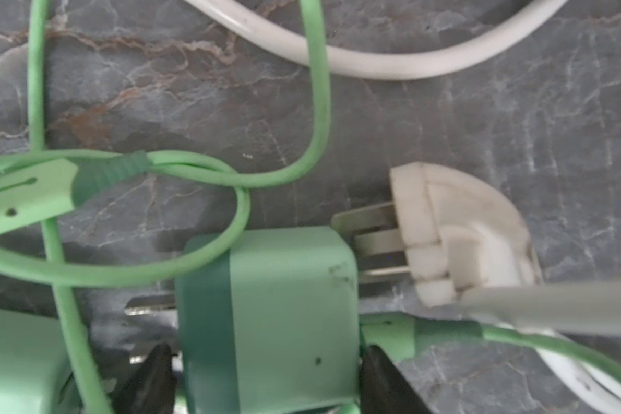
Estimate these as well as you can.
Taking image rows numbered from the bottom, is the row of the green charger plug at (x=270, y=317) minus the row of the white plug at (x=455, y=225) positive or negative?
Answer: negative
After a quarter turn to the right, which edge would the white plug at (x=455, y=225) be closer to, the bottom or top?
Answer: bottom
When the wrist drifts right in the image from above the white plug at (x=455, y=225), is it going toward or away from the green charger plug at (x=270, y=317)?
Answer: away from
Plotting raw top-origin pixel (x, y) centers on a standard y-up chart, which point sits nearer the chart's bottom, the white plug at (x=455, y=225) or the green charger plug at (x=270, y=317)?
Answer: the white plug
